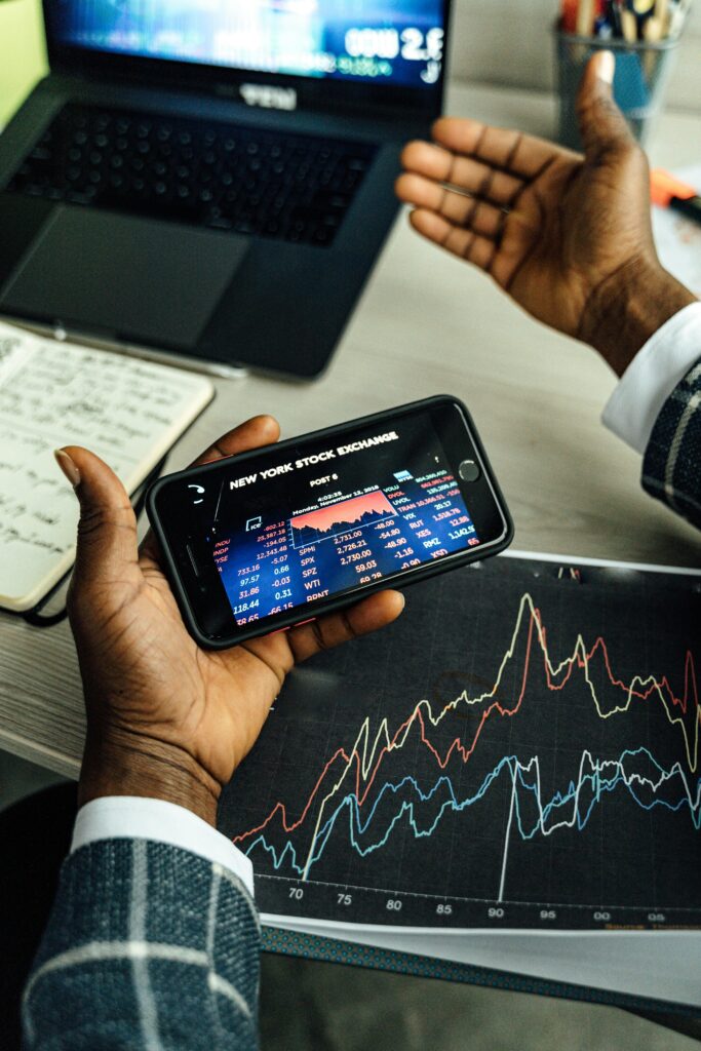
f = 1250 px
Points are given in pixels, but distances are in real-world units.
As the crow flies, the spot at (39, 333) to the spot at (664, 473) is 13 inches.
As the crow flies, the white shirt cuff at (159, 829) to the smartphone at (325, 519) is 6 inches.
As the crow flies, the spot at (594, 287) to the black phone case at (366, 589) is 9 inches.
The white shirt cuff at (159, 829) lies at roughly 19 inches from the camera.
